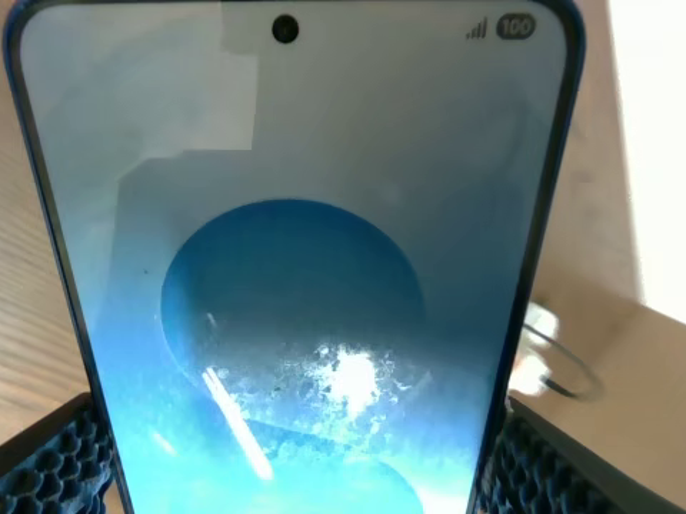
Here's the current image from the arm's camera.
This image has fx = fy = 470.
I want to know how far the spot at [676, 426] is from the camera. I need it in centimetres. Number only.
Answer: 85.4
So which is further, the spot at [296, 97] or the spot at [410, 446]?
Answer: spot at [410, 446]
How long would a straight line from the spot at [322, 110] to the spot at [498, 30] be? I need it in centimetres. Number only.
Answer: 2.4
